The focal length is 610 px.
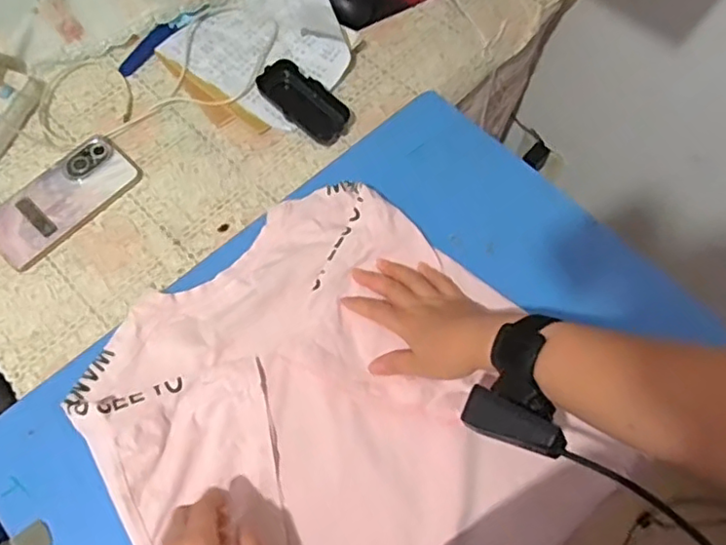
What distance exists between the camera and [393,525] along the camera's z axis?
0.516 meters

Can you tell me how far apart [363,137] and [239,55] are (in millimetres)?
190

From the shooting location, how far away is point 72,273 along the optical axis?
2.017 feet

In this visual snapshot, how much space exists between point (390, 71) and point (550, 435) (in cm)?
48.4

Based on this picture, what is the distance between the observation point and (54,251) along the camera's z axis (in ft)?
2.037

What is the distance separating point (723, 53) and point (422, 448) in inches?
24.04

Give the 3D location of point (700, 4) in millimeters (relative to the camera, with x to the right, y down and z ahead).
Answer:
(391, -313, 753)

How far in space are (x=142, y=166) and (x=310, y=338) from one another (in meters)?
0.291

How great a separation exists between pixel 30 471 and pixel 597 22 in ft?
2.878

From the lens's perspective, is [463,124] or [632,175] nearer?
[463,124]

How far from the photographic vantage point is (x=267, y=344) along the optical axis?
0.564 metres

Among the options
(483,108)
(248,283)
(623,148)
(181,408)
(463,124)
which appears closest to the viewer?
(181,408)

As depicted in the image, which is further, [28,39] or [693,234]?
[693,234]

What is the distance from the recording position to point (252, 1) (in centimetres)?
77.8

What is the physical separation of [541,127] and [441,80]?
0.390 m

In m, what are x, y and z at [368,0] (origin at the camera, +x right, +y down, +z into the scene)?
(0.006, -0.343, 0.775)

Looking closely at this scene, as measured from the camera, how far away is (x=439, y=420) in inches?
21.71

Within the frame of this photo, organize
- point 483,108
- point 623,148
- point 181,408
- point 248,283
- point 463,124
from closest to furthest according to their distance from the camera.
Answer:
point 181,408 → point 248,283 → point 463,124 → point 483,108 → point 623,148

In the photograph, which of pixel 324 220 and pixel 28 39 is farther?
pixel 28 39

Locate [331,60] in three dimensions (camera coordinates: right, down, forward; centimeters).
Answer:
(-3.8, -25.2, 73.1)

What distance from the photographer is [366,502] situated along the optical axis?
20.55 inches

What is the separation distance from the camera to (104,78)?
0.724m

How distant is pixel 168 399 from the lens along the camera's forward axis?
53.0 cm
